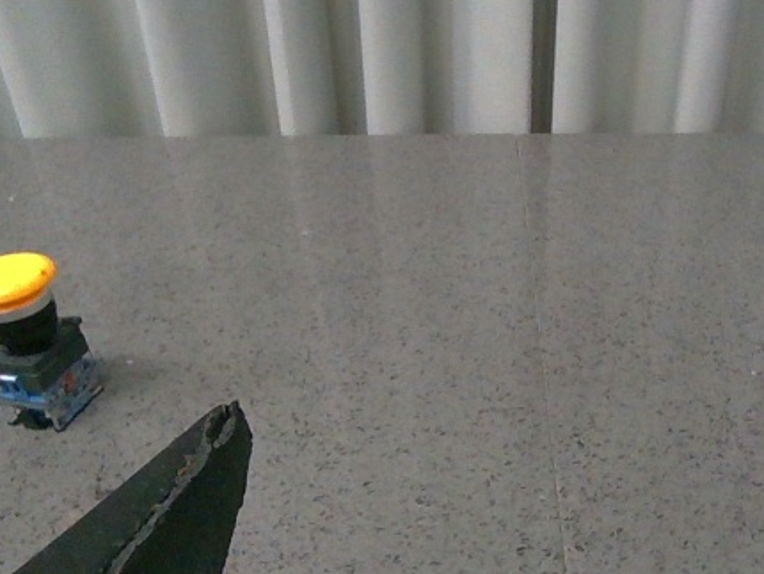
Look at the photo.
### How far ahead of your fingertips is the yellow button at column 25, row 334, counting only the way the gripper faces? Reply in plain English.
The yellow button at column 25, row 334 is 17.4 cm ahead.

### Should the jaws be shifted right to match up with the yellow button at column 25, row 334? Yes or no?
no

